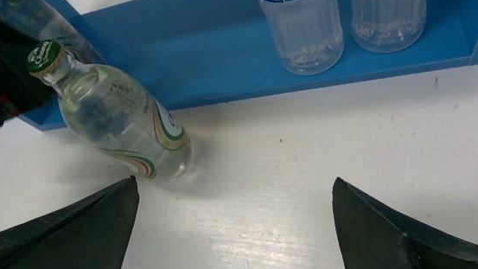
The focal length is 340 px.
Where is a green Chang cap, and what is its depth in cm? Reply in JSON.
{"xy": [45, 57], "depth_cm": 21.6}
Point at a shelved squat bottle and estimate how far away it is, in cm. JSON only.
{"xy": [106, 106], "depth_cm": 24.9}
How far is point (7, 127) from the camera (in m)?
0.48
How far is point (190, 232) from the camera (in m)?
0.32
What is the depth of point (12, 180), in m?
0.43
